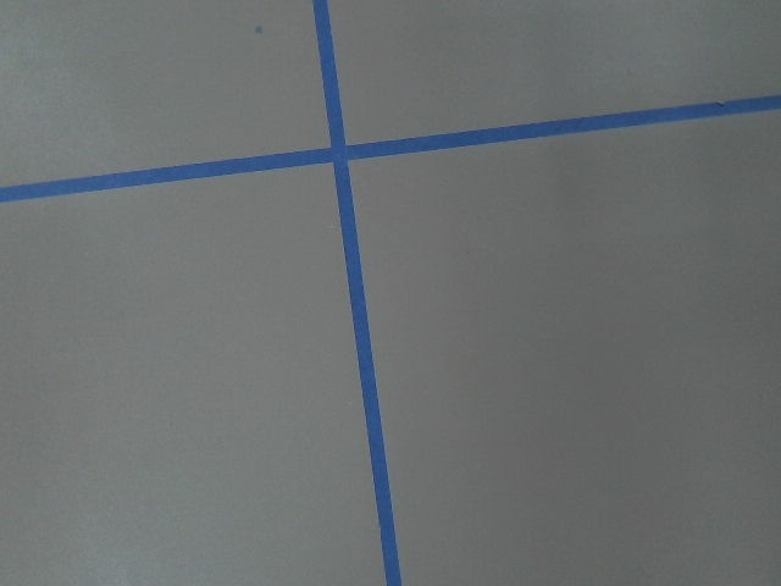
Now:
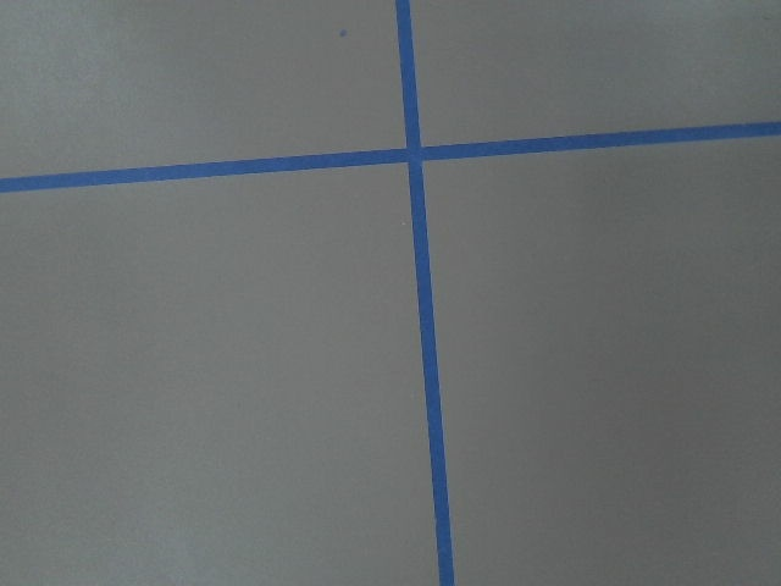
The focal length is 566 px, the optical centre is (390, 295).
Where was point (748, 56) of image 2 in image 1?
[676, 38]
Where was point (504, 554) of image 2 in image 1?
[451, 558]
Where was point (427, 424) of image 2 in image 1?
[367, 430]
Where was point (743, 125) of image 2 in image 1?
[674, 108]
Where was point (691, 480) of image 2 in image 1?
[636, 472]
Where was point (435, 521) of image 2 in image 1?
[379, 529]
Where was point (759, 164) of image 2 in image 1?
[691, 147]
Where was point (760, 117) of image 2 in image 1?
[691, 100]
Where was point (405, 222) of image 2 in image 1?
[334, 224]
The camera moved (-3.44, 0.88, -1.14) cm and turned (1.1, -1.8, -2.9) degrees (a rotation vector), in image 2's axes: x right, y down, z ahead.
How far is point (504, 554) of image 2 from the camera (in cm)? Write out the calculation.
Same point in image 1: (451, 558)
Lens distortion: small
Without the rotation = (451, 558) rotated by (-1.1, 1.8, 2.9) degrees = (456, 576)
Shift in x = 456 - 504 = -48 px
Pixels from centre = 456 - 390 = 66 px
Depth = (focal length * move right - pixels from centre * move ahead) / shift = (566 * (-3.44) - 66 * (-1.14)) / (-48) = (-1947.04 - (-75.24)) / (-48) = -1871.8 / (-48) = 39.0 cm
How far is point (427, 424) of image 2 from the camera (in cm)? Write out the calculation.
Same point in image 1: (367, 430)
Lens distortion: small
Without the rotation = (367, 430) rotated by (-1.1, 1.8, 2.9) degrees = (378, 441)
Shift in x = 378 - 427 = -49 px
Pixels from centre = 378 - 390 = -12 px
Depth = (focal length * move right - pixels from centre * move ahead) / shift = (566 * (-3.44) - (-12) * (-1.14)) / (-49) = (-1947.04 - 13.68) / (-49) = -1960.72 / (-49) = 40.0 cm
